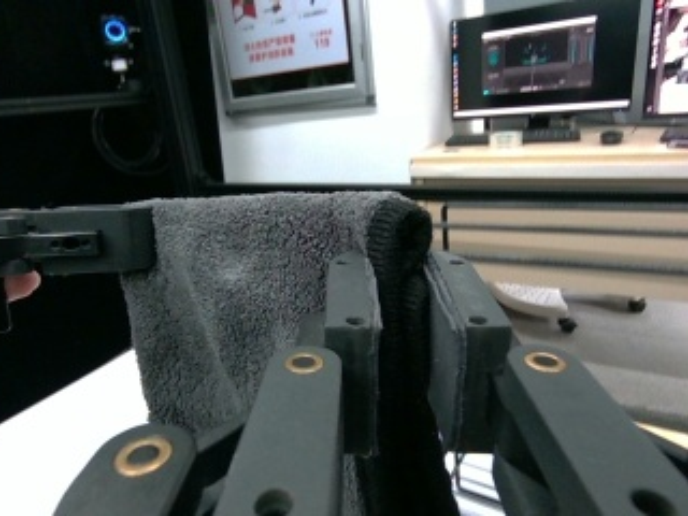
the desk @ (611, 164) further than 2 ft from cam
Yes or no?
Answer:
Yes
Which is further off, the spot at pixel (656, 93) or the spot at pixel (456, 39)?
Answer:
The spot at pixel (456, 39)
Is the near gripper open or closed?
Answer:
It is mostly closed, with dark material between its jaws.
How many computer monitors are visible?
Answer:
There are two monitors, one of them cut off by the edge.
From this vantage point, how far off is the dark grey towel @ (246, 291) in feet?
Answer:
Around 0.5 ft
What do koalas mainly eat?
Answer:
Koalas mainly eat eucalyptus leaves.
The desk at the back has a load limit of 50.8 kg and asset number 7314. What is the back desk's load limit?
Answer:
The back desk's load limit is 50.8 kg.
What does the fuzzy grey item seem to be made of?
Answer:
Soft, fluffy fabric
